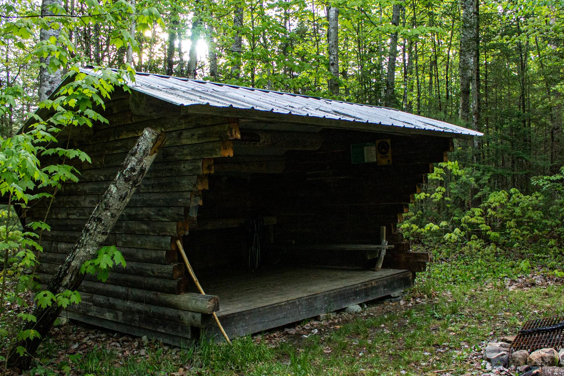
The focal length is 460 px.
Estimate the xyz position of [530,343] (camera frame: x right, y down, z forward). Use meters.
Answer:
(2.66, 1.66, 4.88)

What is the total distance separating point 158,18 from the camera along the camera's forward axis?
4.40 m

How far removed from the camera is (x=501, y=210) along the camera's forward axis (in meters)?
11.7

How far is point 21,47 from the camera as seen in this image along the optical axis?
450 cm

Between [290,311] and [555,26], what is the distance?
936 centimetres

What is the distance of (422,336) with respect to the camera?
584 cm

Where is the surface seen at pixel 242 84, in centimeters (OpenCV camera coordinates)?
(-127, -331, 1490)

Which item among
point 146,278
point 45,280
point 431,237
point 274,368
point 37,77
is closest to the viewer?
point 274,368

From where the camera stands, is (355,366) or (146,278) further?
(146,278)

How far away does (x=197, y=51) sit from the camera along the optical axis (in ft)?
44.1

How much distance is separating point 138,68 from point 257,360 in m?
14.7

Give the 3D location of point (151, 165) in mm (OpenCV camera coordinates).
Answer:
(-1505, -263, 5398)

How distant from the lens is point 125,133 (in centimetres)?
605

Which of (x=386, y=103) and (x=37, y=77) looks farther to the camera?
(x=37, y=77)

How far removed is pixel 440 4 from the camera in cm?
1644

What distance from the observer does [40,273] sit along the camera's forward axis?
7.47m

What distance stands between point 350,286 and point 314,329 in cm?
112

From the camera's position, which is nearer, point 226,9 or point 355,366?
point 355,366

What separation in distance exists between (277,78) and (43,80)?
22.7 feet

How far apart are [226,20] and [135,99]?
1217 centimetres

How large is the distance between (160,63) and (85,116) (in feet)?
53.4

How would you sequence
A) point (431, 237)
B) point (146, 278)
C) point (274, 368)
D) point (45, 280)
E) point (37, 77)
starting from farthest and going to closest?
1. point (37, 77)
2. point (431, 237)
3. point (45, 280)
4. point (146, 278)
5. point (274, 368)

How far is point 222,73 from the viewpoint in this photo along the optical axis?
18.0 m
